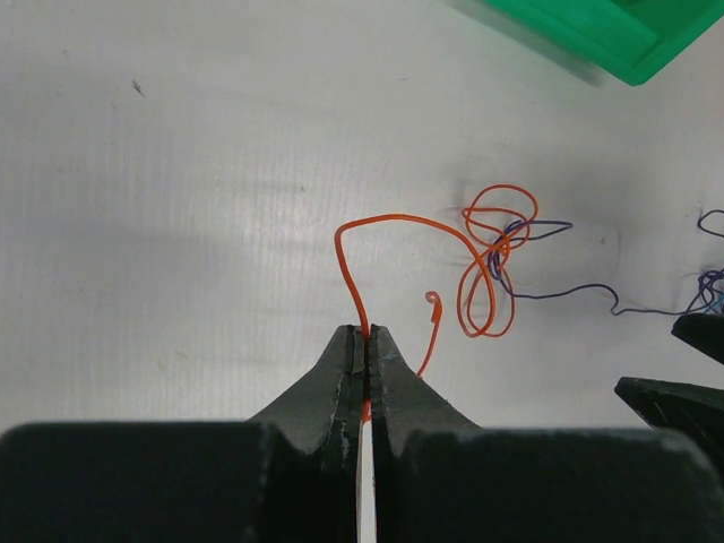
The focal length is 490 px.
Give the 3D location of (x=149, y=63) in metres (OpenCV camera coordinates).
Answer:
(-0.100, -0.098, 0.229)

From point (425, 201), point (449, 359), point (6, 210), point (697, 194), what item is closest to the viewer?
point (6, 210)

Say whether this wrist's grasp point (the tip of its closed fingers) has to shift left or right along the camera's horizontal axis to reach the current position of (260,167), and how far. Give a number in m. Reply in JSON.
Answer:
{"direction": "left", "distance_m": 0.053}

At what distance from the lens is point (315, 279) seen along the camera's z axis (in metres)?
0.275

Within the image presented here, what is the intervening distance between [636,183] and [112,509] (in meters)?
0.393

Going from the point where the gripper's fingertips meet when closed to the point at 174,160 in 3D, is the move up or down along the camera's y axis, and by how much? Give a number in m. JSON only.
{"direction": "up", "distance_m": 0.074}

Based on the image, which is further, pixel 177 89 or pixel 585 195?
pixel 585 195

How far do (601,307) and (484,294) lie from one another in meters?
0.106

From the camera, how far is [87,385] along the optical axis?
0.242 m

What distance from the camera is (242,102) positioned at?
0.246 m

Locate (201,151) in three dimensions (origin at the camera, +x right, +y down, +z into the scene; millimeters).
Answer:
(-80, -60, 243)

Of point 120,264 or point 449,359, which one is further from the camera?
point 449,359

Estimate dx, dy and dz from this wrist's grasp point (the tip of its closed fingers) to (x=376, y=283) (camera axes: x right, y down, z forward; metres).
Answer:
(0.008, -0.012, 0.139)

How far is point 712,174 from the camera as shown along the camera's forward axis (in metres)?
0.375

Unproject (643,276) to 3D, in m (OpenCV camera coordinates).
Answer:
(0.215, 0.004, 0.366)

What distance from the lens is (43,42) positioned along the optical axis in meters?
0.214

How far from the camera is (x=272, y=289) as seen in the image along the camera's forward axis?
26.7 cm

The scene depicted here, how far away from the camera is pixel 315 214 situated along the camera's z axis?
269 mm

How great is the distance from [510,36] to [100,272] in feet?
0.875

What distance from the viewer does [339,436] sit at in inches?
2.66

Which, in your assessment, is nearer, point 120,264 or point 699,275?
point 120,264

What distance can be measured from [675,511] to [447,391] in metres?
0.300

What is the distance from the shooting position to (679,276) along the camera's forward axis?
1.247 feet

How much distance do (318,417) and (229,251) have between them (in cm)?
19.2

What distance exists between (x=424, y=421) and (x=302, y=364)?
212 mm

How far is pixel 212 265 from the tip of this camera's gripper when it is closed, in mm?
133

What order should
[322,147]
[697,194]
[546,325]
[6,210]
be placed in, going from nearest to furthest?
[6,210] → [322,147] → [546,325] → [697,194]
